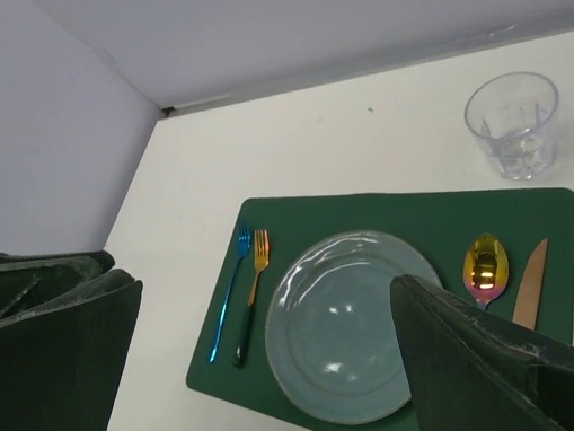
In this image, which is closer: the point at (522, 389) or the point at (169, 62)? The point at (522, 389) is in front.
Tell me if the point at (211, 240) is farther away than the point at (285, 254). Write 1 for yes and 0 for no. 1
What distance is the point at (221, 335) from the camera at (cm)? 61.1 cm.
Could you estimate how far the point at (195, 193) is from the camera (cm)? It's roughly 79.5 cm from the lens.
What's the distance from my viewpoint to the point at (550, 167) (cm)? The camera is 48.4 cm from the point at (550, 167).
